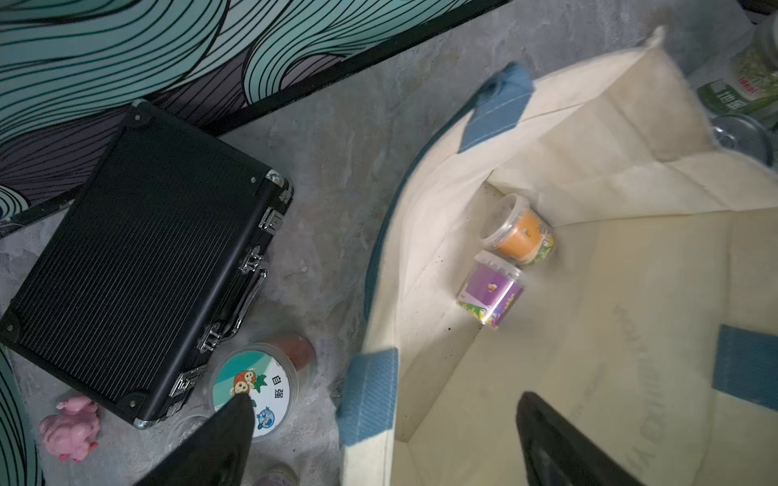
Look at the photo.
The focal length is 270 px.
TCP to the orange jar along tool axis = 213 mm.
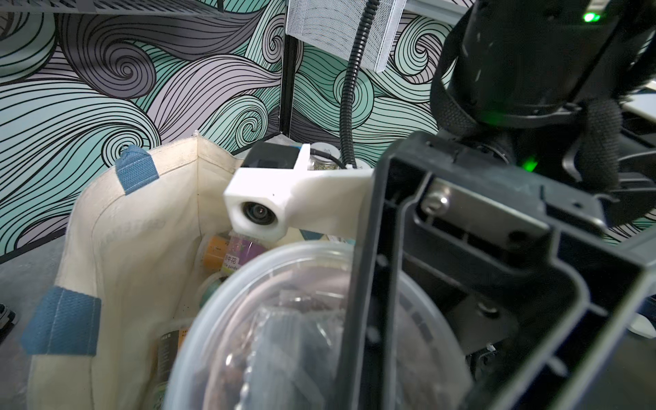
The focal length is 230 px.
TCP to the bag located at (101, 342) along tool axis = 43 mm.
